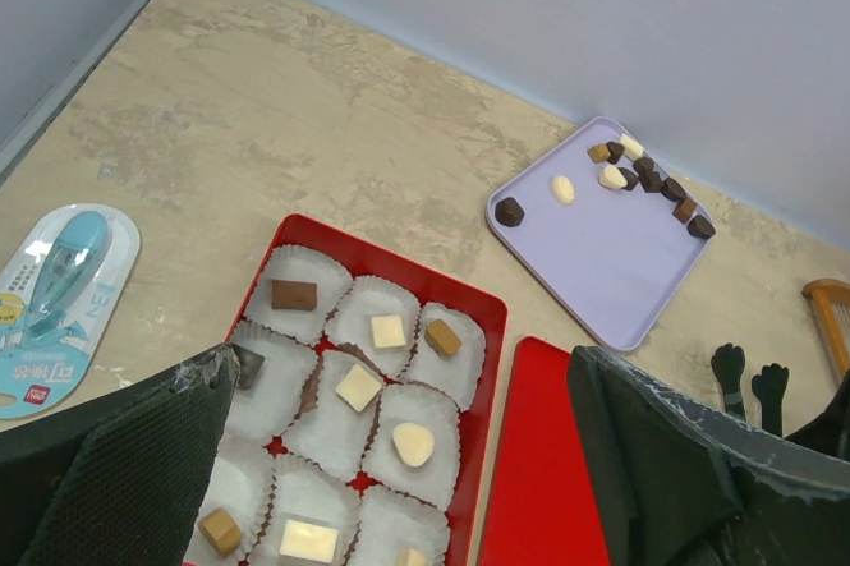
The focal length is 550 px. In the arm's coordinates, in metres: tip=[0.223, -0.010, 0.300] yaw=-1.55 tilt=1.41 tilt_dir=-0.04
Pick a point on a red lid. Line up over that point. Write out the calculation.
Red lid: pixel (541, 527)
Spot straight below the gripper: (275, 509)
Error right in the image ~ 0.215 m
Error up in the image ~ 0.002 m
Image right, in the arm's axes = (cos(yaw), sin(yaw)) = (cos(-1.55), sin(-1.55)) = (0.021, -1.000)
Image up, in the arm's axes = (-sin(yaw), cos(yaw)) = (1.000, 0.021)
Move = error right * image right + error up * image up = 0.215 * (0.021, -1.000) + 0.002 * (1.000, 0.021) = (0.007, -0.215) m
New position = tip + move = (0.223, -0.010) + (0.007, -0.215) = (0.230, -0.225) m
Distance to move = sqrt(0.007**2 + (-0.215)**2) = 0.215 m
Lined up before moving (within 0.02 m)? 0.215 >= 0.02, so no
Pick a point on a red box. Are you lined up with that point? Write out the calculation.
Red box: pixel (368, 260)
Spot straight below the gripper: (275, 509)
Error right in the image ~ 0.043 m
Error up in the image ~ 0.194 m
Image right, in the arm's axes = (cos(yaw), sin(yaw)) = (cos(-1.55), sin(-1.55)) = (0.021, -1.000)
Image up, in the arm's axes = (-sin(yaw), cos(yaw)) = (1.000, 0.021)
Move = error right * image right + error up * image up = 0.043 * (0.021, -1.000) + 0.194 * (1.000, 0.021) = (0.195, -0.039) m
New position = tip + move = (0.223, -0.010) + (0.195, -0.039) = (0.418, -0.049) m
Distance to move = sqrt(0.195**2 + (-0.039)**2) = 0.199 m
Lined up (within 0.02 m)? 0.199 >= 0.02, so no
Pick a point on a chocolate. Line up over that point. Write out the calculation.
Chocolate: pixel (293, 297)
Spot straight below the gripper: (275, 509)
Error right in the image ~ -0.012 m (as if seen from straight overhead; perspective puts the point's pixel right of the landing spot)
Error up in the image ~ 0.155 m
Image right, in the arm's axes = (cos(yaw), sin(yaw)) = (cos(-1.55), sin(-1.55)) = (0.021, -1.000)
Image up, in the arm's axes = (-sin(yaw), cos(yaw)) = (1.000, 0.021)
Move = error right * image right + error up * image up = -0.012 * (0.021, -1.000) + 0.155 * (1.000, 0.021) = (0.155, 0.015) m
New position = tip + move = (0.223, -0.010) + (0.155, 0.015) = (0.378, 0.005) m
Distance to move = sqrt(0.155**2 + 0.015**2) = 0.156 m
Lined up before moving (within 0.02 m)? 0.156 >= 0.02, so no
